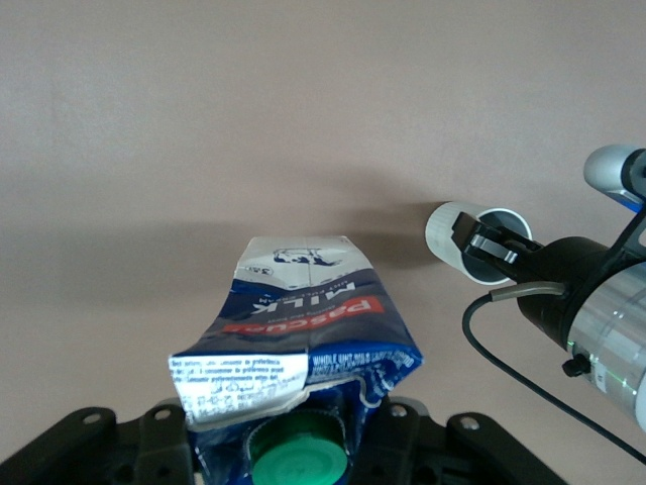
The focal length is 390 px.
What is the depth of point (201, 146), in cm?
42.9
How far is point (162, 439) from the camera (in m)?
0.100
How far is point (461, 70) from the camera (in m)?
0.449
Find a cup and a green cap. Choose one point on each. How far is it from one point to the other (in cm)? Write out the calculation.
Cup: pixel (440, 222), depth ≈ 44.4 cm
Green cap: pixel (297, 449), depth ≈ 10.8 cm
Gap across the image ≈ 16.1 cm
Depth gap = 44.4 - 10.8 = 33.6 cm
Total distance = √(gap across the image² + depth gap²) = √(16.1² + 33.6²) = 37.3 cm
